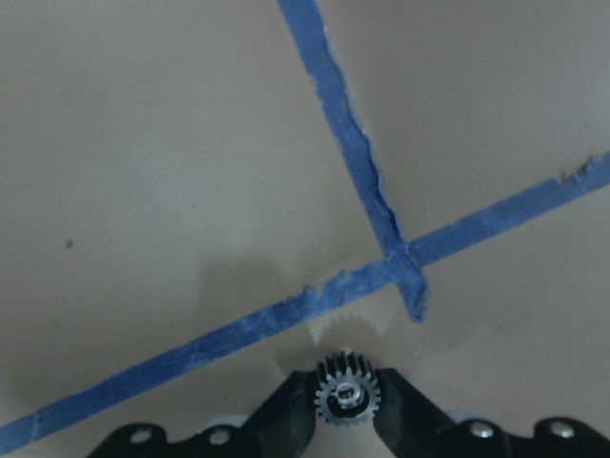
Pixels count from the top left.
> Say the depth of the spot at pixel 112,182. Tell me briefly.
Roughly 0.134 metres.
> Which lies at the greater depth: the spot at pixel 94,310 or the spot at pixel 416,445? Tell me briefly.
It's the spot at pixel 94,310.
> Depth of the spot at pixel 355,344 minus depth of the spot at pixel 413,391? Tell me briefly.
It's 0.025 metres farther away.
